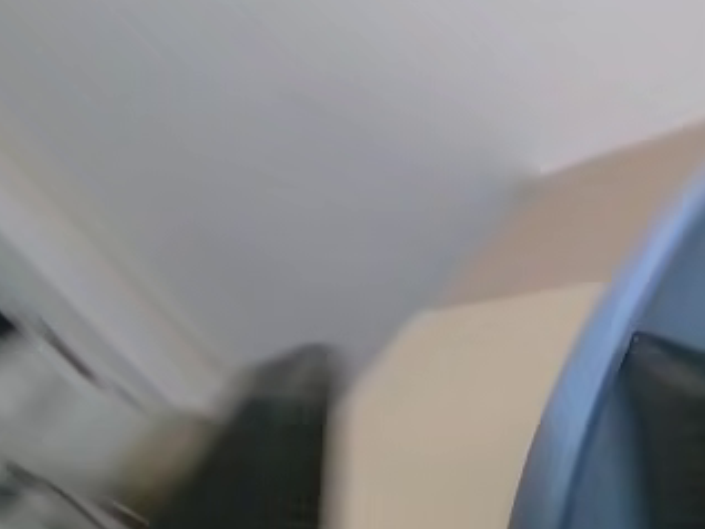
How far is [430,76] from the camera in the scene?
858mm

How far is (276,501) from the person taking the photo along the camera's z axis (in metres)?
0.069

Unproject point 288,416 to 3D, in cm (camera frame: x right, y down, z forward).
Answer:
(-0.6, 1.3, 7.5)

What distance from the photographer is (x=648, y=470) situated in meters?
0.082

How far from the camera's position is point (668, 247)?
0.328 ft

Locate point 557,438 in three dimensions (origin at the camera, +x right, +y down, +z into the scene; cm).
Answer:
(2.2, 1.8, 9.1)

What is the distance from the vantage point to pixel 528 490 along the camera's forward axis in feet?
0.292

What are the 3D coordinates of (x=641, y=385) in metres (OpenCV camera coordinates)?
(0.029, 0.012, 0.086)

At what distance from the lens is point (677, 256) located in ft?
0.336

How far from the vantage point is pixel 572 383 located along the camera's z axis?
3.68 inches

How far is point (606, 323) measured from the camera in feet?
0.315

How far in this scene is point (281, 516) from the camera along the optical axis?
0.223 ft
